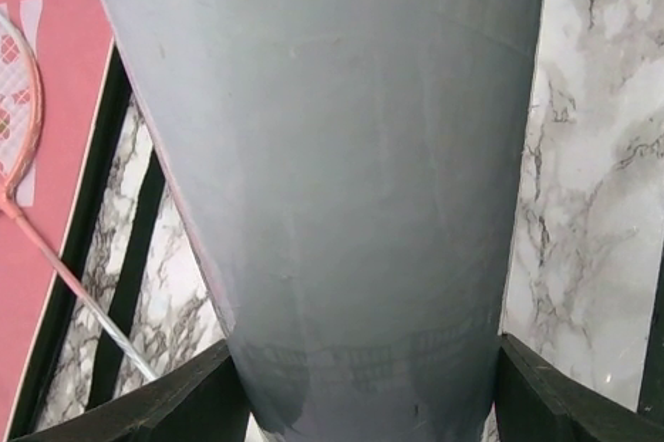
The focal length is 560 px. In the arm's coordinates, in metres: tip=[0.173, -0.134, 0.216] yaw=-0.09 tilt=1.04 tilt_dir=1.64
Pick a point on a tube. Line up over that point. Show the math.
Tube: pixel (332, 80)
Going straight down, the gripper lands at: (373, 348)
Offset right in the image ~ 0.021 m (as if seen from straight overhead; perspective puts the point's pixel left of the landing spot)
Offset up in the image ~ 0.033 m
Image right, in the arm's axes = (cos(yaw), sin(yaw)) = (cos(-0.09), sin(-0.09)) = (0.996, -0.090)
Image up, in the arm's axes = (-sin(yaw), cos(yaw)) = (0.090, 0.996)
Move = offset right * image right + offset up * image up = 0.021 * (0.996, -0.090) + 0.033 * (0.090, 0.996) = (0.024, 0.031) m
Goal = tip + move = (0.173, -0.134) + (0.024, 0.031) = (0.197, -0.103) m
Distance to move = sqrt(0.024**2 + 0.031**2) = 0.039 m
Lined up already (within 0.02 m)? 0.039 >= 0.02, so no
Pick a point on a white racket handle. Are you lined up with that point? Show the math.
White racket handle: pixel (13, 211)
Going straight down, the gripper lands at: (373, 348)
Offset right in the image ~ -0.346 m
Offset up in the image ~ 0.109 m
Image right, in the arm's axes = (cos(yaw), sin(yaw)) = (cos(-0.09), sin(-0.09)) = (0.996, -0.090)
Image up, in the arm's axes = (-sin(yaw), cos(yaw)) = (0.090, 0.996)
Move = offset right * image right + offset up * image up = -0.346 * (0.996, -0.090) + 0.109 * (0.090, 0.996) = (-0.335, 0.140) m
Goal = tip + move = (0.173, -0.134) + (-0.335, 0.140) = (-0.162, 0.006) m
Distance to move = sqrt((-0.335)**2 + 0.140**2) = 0.363 m
Lined up (within 0.02 m)? 0.363 >= 0.02, so no
